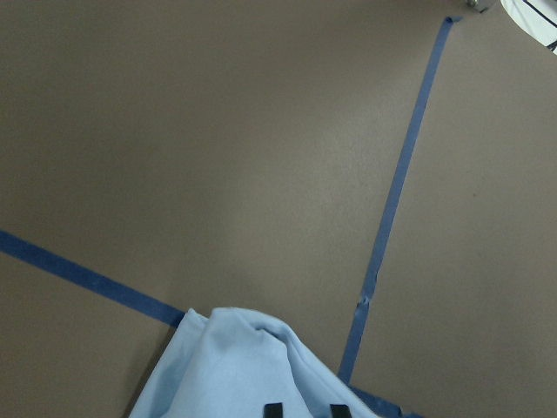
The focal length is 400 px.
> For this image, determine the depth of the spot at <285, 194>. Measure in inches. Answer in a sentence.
The spot at <285, 194> sits about 11 inches away.
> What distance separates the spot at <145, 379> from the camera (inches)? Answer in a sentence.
The spot at <145, 379> sits about 9 inches away.
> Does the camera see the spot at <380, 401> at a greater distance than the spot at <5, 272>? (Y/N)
Y.
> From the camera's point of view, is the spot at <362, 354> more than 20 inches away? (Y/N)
N.
